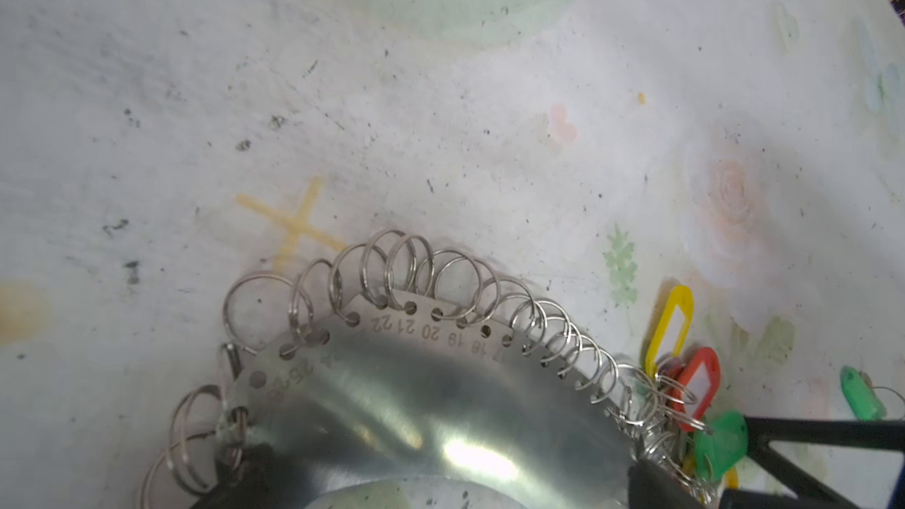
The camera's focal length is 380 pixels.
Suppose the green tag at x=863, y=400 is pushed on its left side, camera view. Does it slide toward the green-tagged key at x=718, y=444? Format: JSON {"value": "no"}
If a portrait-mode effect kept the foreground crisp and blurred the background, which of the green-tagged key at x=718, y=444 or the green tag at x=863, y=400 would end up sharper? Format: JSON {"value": "the green-tagged key"}
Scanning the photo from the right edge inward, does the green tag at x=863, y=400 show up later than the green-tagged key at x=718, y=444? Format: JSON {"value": "no"}
